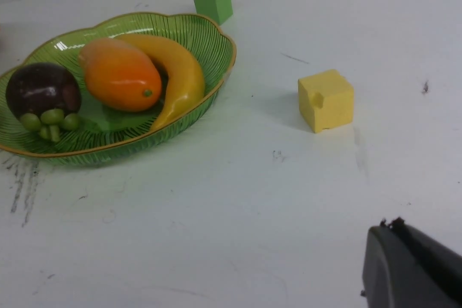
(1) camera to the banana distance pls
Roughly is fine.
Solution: 380 mm
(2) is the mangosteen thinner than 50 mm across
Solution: No
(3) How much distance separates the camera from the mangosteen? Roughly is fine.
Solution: 342 mm
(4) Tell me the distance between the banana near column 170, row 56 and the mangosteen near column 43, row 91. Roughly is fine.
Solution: 119 mm
